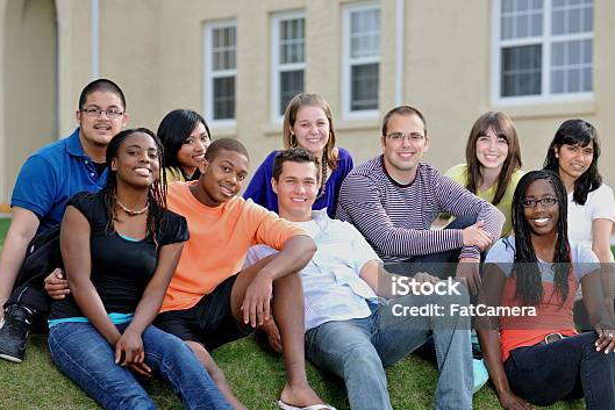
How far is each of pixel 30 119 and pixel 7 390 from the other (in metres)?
15.0

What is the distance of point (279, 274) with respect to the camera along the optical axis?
15.8 feet

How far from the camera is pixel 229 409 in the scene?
4352mm

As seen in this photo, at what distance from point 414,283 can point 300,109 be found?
4.81 feet

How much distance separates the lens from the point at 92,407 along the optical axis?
15.2 ft

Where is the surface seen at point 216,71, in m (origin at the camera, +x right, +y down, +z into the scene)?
(-1.50, -2.21, 17.10)

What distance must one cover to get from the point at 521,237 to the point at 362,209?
0.91m

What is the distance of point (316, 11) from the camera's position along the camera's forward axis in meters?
15.7

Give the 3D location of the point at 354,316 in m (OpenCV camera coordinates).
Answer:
(0.24, 0.57, 5.23)

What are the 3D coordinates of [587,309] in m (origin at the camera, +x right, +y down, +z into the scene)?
(1.46, 0.55, 5.36)

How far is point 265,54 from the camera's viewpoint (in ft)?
53.4

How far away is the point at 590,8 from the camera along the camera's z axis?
44.9 feet

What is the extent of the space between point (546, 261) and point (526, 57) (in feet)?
30.2

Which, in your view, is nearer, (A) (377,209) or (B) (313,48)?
(A) (377,209)

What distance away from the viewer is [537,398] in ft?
17.3

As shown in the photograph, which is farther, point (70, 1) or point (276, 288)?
point (70, 1)

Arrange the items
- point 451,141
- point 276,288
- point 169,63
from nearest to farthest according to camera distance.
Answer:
point 276,288 → point 451,141 → point 169,63

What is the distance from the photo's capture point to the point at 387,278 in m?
5.43

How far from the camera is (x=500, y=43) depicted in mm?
14292

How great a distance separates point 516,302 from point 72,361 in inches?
89.2

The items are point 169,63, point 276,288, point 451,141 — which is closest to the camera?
point 276,288

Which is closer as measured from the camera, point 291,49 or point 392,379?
point 392,379

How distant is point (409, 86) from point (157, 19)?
4.85 meters
